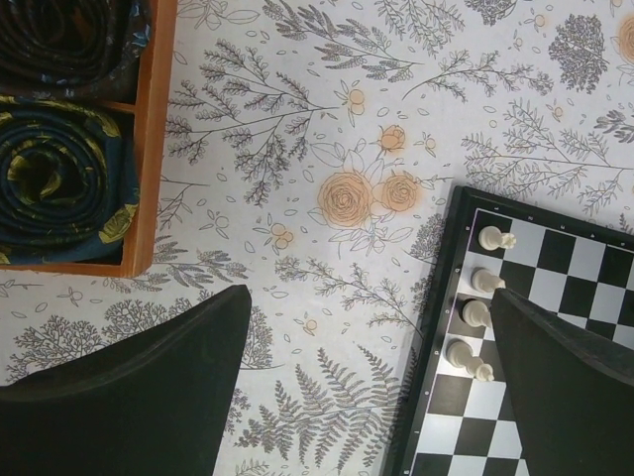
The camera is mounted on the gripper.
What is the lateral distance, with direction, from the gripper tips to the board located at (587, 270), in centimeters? For the board located at (587, 270): 17.5 cm to the right.
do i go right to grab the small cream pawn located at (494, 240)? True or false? True.
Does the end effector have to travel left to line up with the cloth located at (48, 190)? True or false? True.
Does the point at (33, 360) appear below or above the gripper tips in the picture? The point at (33, 360) appears below the gripper tips in the picture.
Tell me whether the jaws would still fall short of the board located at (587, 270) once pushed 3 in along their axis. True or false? True.
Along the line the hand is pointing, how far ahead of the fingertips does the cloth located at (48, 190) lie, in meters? 0.078 m forward.
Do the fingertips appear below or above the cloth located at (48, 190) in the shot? The fingertips appear below the cloth located at (48, 190) in the shot.
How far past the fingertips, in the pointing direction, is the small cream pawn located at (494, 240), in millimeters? About 119 mm, forward only.
